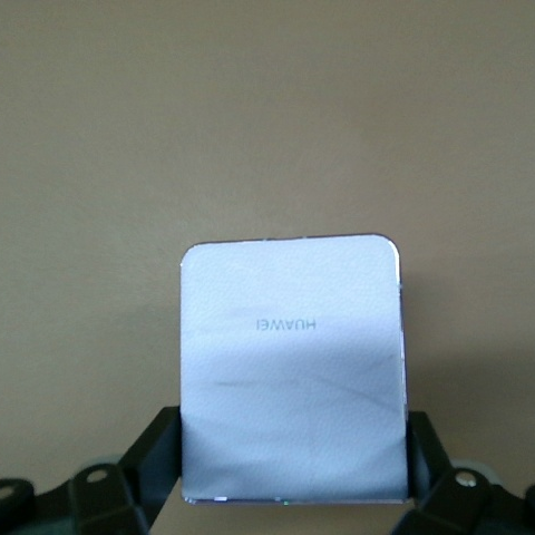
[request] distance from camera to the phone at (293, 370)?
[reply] About 5.5 inches
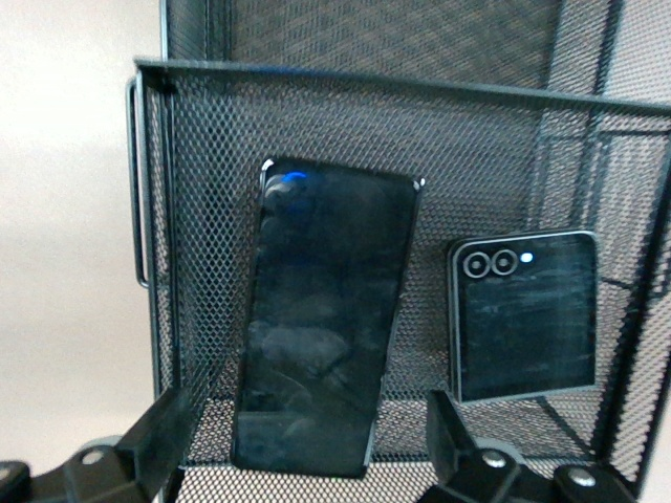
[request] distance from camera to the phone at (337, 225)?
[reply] About 7.1 inches
